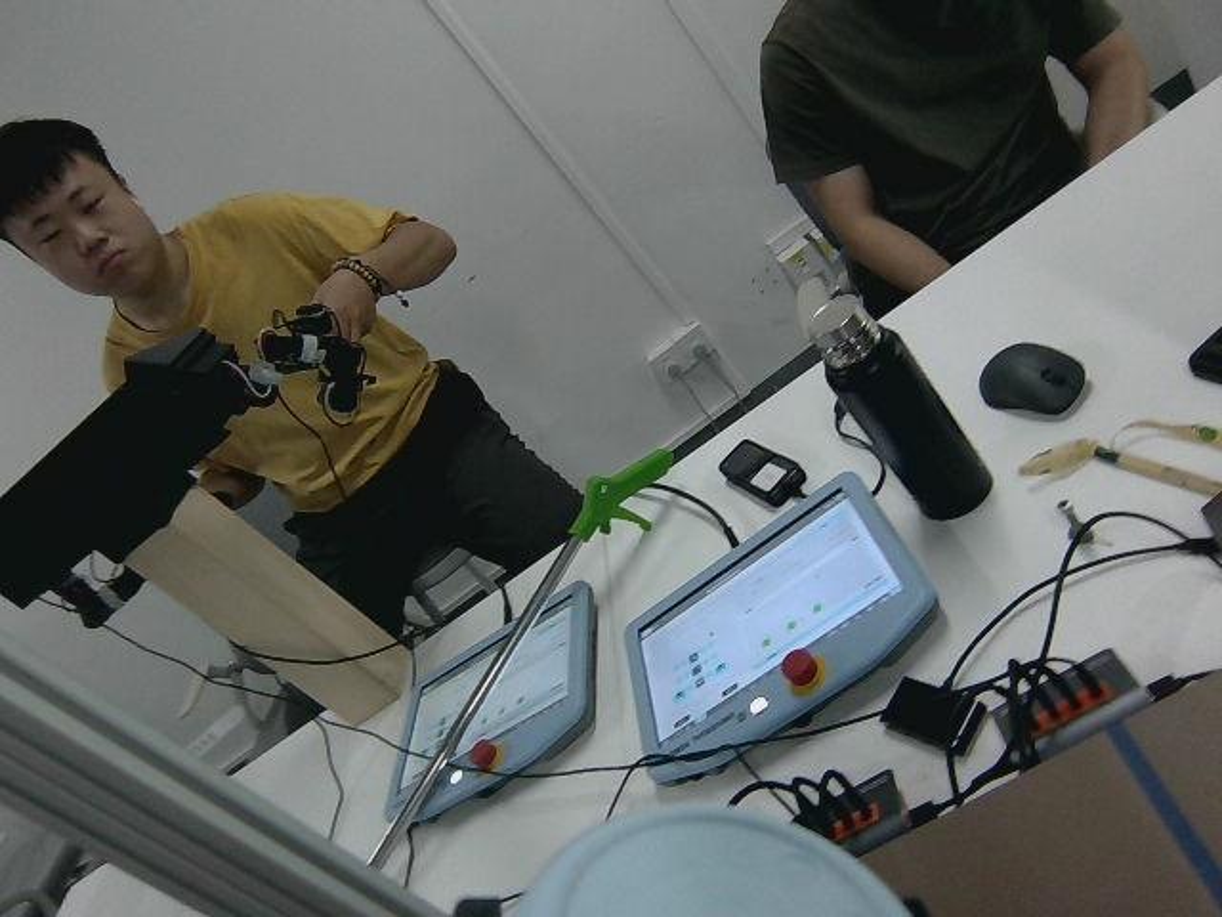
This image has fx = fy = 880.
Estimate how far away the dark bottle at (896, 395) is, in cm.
71.9
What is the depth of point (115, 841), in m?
0.428
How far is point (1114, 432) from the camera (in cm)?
74.5
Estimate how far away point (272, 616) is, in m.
1.165
